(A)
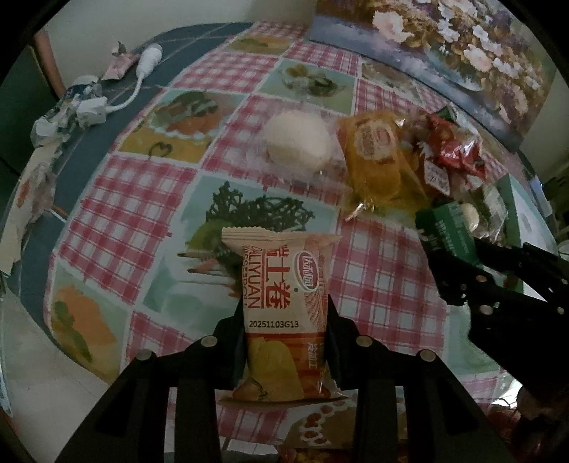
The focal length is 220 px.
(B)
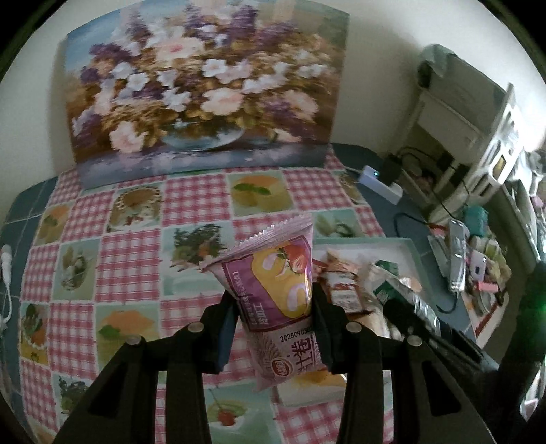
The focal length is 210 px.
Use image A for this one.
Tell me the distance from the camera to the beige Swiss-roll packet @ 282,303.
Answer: 0.089 m
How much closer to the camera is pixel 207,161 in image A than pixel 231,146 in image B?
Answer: 0.217 m
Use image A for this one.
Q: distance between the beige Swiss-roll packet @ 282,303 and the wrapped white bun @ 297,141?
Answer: 0.110 m
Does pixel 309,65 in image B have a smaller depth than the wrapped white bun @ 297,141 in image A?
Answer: nope
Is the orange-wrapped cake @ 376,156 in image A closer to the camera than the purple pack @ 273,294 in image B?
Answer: nope
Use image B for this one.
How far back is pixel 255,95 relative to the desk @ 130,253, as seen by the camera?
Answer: 0.052 m
